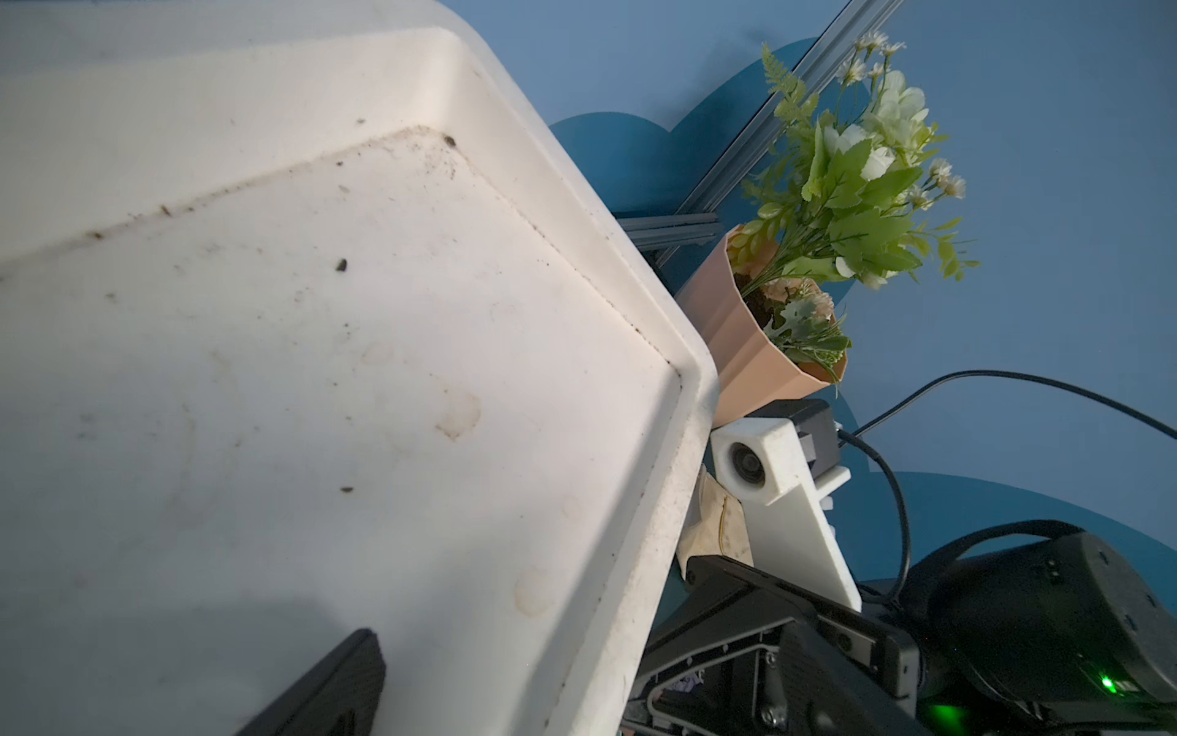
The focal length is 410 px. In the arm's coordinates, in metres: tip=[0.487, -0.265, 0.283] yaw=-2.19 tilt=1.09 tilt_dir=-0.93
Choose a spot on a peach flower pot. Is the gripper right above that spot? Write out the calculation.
Peach flower pot: at (731, 332)
Going straight down, the gripper lands at: (525, 640)
Gap right in the picture ≈ 0.239 m
Gap up in the picture ≈ 0.259 m
Picture right, in the arm's axes = (cos(yaw), sin(yaw)) = (cos(-2.19), sin(-2.19)) = (-0.580, -0.814)
Picture up, in the arm's axes = (-sin(yaw), cos(yaw)) = (0.814, -0.580)
Move = gap right × picture right + gap up × picture up = 0.239 × (-0.580, -0.814) + 0.259 × (0.814, -0.580) = (0.072, -0.345) m
Target = tip + move = (0.487, -0.265) + (0.072, -0.345) = (0.559, -0.610) m
Length of the move = √(0.072² + (-0.345)²) = 0.352 m
Lined up (within 0.02 m)? 0.352 ≥ 0.02, so no
